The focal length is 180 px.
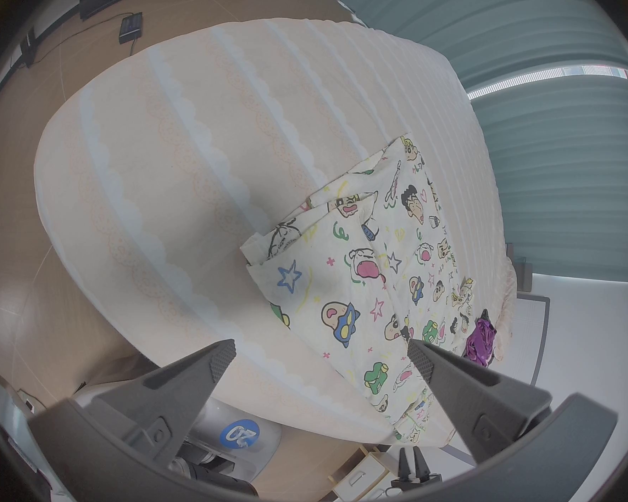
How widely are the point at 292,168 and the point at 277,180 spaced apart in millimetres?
20

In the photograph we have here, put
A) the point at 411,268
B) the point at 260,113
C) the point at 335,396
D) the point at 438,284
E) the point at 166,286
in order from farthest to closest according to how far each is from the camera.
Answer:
the point at 438,284 > the point at 411,268 > the point at 335,396 > the point at 260,113 > the point at 166,286

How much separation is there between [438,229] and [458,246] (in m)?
0.14

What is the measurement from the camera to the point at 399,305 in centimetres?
23.1

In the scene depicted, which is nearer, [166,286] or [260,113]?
[166,286]

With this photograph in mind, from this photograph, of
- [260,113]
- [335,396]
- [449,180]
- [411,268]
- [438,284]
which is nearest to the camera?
[260,113]

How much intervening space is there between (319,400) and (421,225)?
0.29 metres

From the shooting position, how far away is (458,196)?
1.238ft

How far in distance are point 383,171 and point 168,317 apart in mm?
257

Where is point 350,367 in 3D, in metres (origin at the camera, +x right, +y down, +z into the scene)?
(0.042, 0.136, 0.189)

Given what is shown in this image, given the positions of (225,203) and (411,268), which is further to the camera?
(411,268)

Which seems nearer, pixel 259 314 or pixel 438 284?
pixel 259 314

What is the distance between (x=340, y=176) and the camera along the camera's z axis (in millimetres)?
182

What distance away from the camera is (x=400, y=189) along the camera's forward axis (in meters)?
0.24

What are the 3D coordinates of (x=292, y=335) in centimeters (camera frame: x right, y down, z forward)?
(-2.1, 7.9, 16.1)

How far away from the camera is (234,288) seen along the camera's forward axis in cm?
13.7

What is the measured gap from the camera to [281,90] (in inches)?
6.04

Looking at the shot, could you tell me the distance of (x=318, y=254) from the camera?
159 mm

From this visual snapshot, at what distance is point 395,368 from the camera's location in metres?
0.23

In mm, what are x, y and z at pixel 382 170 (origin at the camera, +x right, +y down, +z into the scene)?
(81, -97, 202)

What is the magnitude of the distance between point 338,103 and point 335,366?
31.0cm

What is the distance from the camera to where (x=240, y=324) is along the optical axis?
13.9cm

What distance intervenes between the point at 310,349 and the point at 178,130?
22.8 centimetres
